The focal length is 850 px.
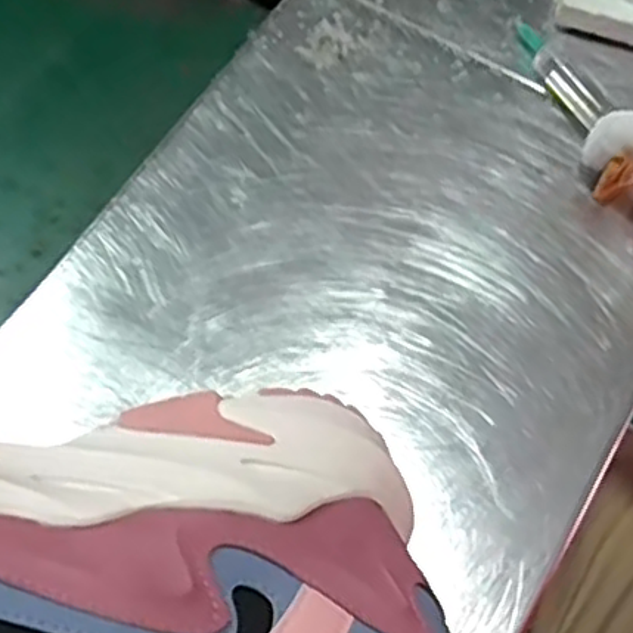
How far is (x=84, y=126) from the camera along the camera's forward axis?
0.435 m

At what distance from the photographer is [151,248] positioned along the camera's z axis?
370 mm

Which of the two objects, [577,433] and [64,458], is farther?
[577,433]

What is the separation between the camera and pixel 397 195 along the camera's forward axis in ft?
1.243

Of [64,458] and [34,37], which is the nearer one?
[64,458]

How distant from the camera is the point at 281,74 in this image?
1.336ft

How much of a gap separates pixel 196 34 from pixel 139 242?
5.72 inches

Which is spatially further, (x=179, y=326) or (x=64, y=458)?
(x=179, y=326)

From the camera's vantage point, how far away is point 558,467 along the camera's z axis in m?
0.326

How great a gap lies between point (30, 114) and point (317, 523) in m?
0.292

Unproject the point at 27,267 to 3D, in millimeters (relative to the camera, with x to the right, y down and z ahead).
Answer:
(-128, -21, 407)

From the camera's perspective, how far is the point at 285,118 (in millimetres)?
398

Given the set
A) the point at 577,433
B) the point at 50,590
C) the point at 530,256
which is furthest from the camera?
the point at 530,256

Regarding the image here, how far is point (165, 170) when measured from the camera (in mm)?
387

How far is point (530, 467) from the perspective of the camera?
1.077 ft

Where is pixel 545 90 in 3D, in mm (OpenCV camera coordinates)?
(109, -107, 399)

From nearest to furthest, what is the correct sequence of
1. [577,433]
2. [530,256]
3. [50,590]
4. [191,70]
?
[50,590] → [577,433] → [530,256] → [191,70]

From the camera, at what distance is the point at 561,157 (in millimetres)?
386

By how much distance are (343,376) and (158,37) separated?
22.0cm

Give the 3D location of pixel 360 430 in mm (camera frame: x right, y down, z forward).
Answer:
(15, 36, 268)

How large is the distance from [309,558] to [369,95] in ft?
0.813

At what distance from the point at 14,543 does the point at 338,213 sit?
0.720 ft

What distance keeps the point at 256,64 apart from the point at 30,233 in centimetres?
13.0
